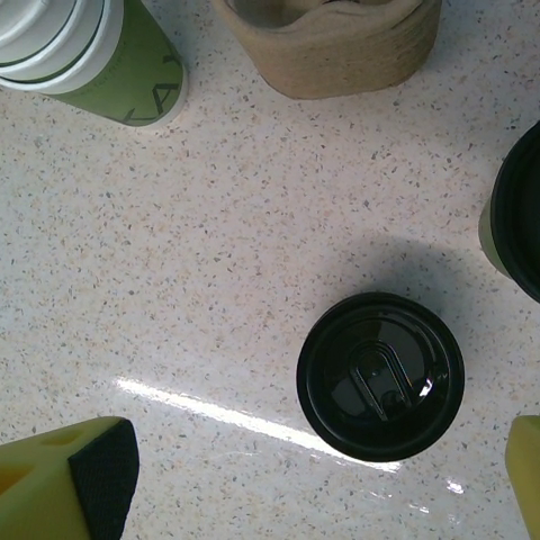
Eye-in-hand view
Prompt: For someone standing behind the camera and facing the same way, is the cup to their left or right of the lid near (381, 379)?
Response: left

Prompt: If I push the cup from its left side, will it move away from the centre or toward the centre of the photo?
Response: toward the centre

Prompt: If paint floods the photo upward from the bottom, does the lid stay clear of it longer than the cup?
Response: no

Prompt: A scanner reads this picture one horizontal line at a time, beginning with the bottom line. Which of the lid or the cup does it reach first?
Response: the lid

